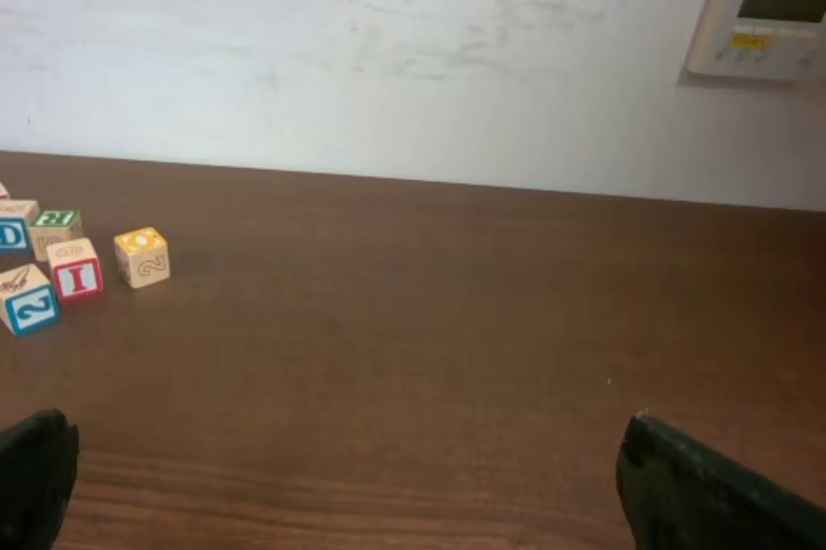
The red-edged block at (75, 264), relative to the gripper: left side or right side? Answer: Left.
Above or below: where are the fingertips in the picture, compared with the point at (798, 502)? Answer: Above.
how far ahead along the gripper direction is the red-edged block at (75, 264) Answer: 0.273m.
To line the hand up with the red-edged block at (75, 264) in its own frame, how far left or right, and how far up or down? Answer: Left by 0.187m, down by 0.110m.
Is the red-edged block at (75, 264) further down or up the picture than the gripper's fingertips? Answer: Up.
